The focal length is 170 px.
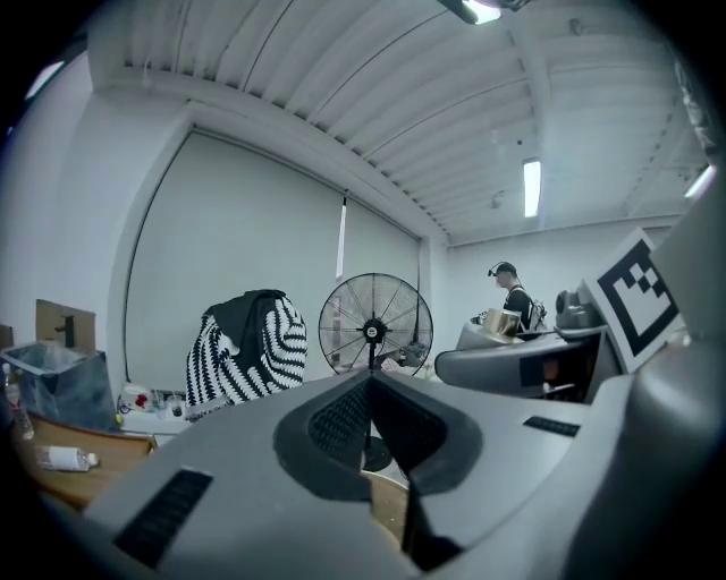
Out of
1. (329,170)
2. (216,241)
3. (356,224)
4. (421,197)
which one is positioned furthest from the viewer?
(421,197)

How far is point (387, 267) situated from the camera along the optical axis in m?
2.317

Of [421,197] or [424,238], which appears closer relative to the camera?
[421,197]

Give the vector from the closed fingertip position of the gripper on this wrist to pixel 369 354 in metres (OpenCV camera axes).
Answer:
(0.020, 0.409, 1.054)

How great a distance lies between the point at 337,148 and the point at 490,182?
6.528ft

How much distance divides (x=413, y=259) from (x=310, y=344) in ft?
7.134

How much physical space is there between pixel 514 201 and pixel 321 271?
3008 millimetres

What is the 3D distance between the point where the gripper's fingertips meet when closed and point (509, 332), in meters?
0.128

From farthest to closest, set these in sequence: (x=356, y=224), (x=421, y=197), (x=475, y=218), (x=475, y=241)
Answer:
(x=475, y=241) > (x=475, y=218) > (x=421, y=197) > (x=356, y=224)

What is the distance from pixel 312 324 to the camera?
1.486 m

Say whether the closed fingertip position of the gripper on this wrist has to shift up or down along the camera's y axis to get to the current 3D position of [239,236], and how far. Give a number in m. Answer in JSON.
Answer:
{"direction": "up", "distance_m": 0.454}

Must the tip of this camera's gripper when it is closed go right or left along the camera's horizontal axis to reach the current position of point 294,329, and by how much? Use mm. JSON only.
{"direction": "left", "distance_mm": 346}

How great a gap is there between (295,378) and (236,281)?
2.833 ft

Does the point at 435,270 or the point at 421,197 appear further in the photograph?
the point at 435,270

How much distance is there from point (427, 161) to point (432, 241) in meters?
1.579

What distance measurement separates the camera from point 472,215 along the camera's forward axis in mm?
2603

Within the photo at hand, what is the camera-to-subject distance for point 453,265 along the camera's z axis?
3.464m

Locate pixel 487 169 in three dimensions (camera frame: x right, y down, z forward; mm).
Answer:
(1485, -1463, 1566)

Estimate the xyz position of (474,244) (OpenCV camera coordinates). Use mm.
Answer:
(2326, -955, 3217)

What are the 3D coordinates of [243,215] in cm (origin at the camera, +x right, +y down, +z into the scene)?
(-95.4, -57.4, 111.2)

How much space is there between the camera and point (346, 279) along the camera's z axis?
1800 millimetres

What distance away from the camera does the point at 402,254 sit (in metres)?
2.605

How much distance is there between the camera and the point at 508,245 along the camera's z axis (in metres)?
2.735

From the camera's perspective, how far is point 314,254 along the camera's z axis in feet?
5.112

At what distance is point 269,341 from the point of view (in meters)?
0.656

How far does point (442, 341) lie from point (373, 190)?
9.051ft
